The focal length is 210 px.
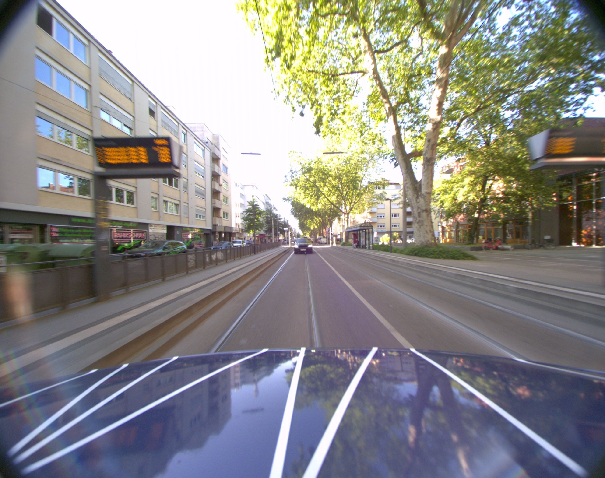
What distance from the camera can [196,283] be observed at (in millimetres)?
7066

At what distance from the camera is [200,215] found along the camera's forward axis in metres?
28.0

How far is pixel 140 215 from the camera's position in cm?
1752

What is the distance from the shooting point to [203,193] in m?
28.8

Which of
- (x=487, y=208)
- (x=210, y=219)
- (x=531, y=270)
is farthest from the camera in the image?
(x=210, y=219)

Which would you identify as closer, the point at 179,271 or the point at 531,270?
the point at 179,271

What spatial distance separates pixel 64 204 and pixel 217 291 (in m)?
13.4

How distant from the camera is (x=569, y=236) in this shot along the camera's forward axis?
2242cm

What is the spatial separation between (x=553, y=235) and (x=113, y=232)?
141 ft

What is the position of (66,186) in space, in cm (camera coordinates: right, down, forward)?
(-1526, -355, 1369)

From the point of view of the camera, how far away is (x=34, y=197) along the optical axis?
34.8ft

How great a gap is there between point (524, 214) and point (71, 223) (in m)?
39.8

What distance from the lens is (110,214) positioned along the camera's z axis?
1486cm

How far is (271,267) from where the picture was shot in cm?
1241

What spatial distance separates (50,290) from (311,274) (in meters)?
7.78

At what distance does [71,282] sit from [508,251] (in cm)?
2550

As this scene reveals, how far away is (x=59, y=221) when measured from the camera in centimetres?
1183

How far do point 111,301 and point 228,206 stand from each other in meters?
34.5

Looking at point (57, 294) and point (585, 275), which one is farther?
point (585, 275)

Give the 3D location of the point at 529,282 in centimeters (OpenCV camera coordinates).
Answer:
(650, 119, 613)

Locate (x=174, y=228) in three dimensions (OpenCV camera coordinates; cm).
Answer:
(-1370, -136, 2244)

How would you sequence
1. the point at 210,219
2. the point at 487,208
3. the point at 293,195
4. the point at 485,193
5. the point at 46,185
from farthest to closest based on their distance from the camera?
the point at 293,195 → the point at 210,219 → the point at 487,208 → the point at 485,193 → the point at 46,185

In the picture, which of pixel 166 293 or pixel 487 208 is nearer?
pixel 166 293
